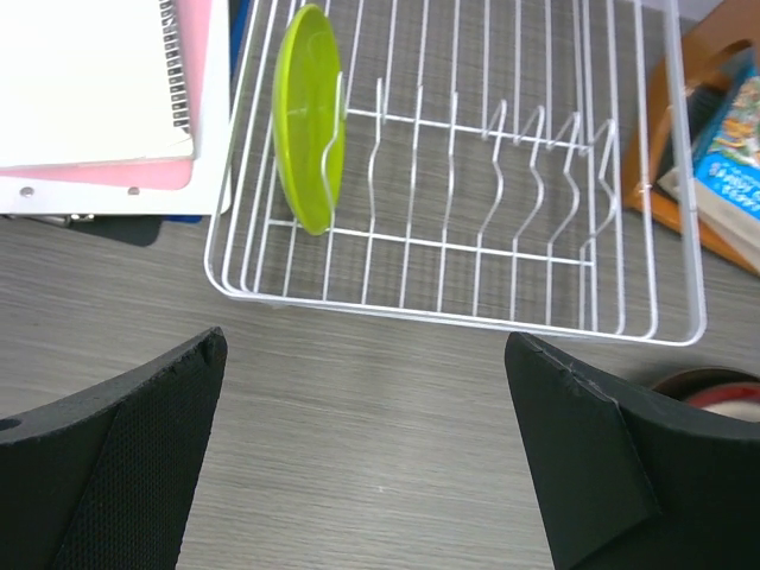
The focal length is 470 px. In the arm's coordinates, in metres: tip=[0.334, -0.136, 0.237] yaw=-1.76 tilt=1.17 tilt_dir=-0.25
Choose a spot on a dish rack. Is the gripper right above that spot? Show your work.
Dish rack: pixel (492, 112)
Spot straight below the gripper: (329, 391)
Gap right in the picture ≈ 0.143 m
Gap up in the picture ≈ 0.258 m
Picture right, in the arm's axes = (cos(yaw), sin(yaw)) = (cos(-1.76), sin(-1.76)) = (-0.188, -0.982)
Picture up, in the arm's axes = (-sin(yaw), cos(yaw)) = (0.982, -0.188)
Move = gap right × picture right + gap up × picture up = 0.143 × (-0.188, -0.982) + 0.258 × (0.982, -0.188) = (0.226, -0.189) m
New position = tip + move = (0.334, -0.136) + (0.226, -0.189) = (0.560, -0.325) m
Length of the move = √(0.226² + (-0.189)²) = 0.295 m
Lined up (within 0.02 m)? 0.295 ≥ 0.02, so no
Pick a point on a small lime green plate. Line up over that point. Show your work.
Small lime green plate: pixel (306, 70)
Spot straight below the gripper: (329, 391)
Gap right in the picture ≈ -0.028 m
Gap up in the picture ≈ 0.186 m
Picture right, in the arm's axes = (cos(yaw), sin(yaw)) = (cos(-1.76), sin(-1.76)) = (-0.188, -0.982)
Picture up, in the arm's axes = (-sin(yaw), cos(yaw)) = (0.982, -0.188)
Move = gap right × picture right + gap up × picture up = -0.028 × (-0.188, -0.982) + 0.186 × (0.982, -0.188) = (0.188, -0.007) m
New position = tip + move = (0.334, -0.136) + (0.188, -0.007) = (0.522, -0.143) m
Length of the move = √(0.188² + (-0.007)²) = 0.188 m
Lined up before the move (within 0.02 m)? 0.188 ≥ 0.02, so no
